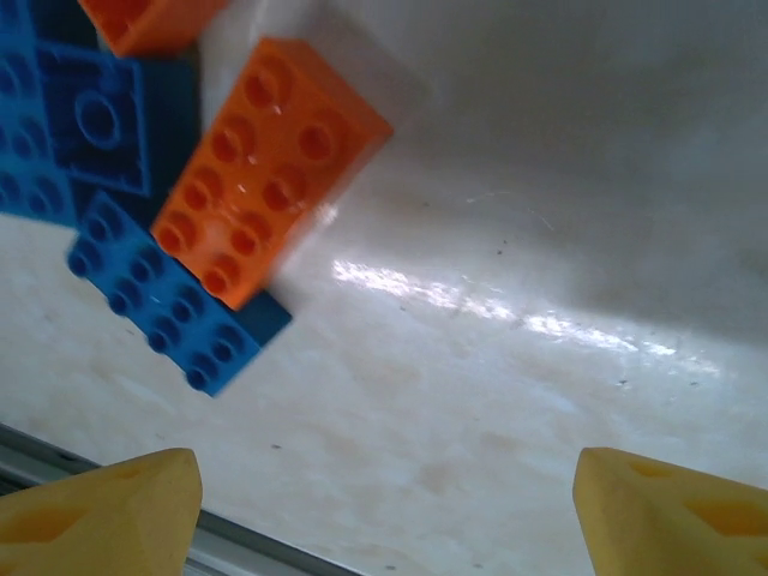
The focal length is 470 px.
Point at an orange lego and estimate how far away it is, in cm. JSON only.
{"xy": [292, 132], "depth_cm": 10.5}
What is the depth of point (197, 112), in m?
0.13
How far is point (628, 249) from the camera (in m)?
0.11
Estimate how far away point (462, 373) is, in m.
0.14
